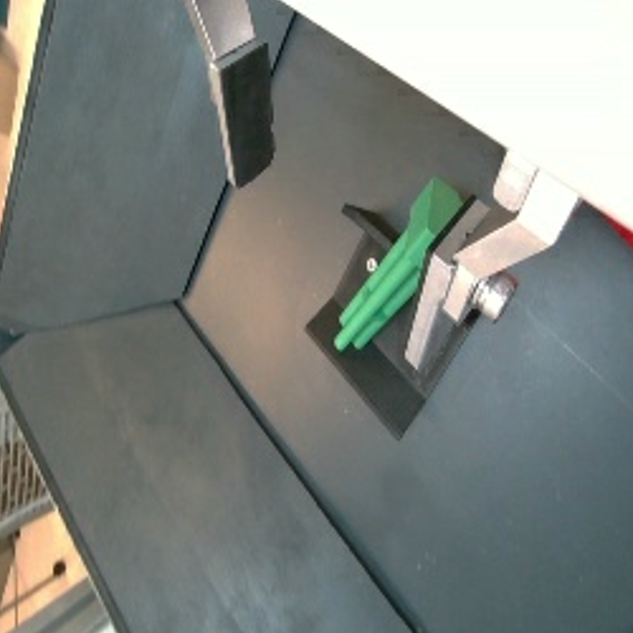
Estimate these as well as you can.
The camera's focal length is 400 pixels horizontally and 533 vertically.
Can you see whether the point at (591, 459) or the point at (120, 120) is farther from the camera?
point at (120, 120)
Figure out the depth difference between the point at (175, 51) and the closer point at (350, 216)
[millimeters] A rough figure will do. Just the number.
79
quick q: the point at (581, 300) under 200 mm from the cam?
no
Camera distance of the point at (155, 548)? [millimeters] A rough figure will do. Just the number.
408
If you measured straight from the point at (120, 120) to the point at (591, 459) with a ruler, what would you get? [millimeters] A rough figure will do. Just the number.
505
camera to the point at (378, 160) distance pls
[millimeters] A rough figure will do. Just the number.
380
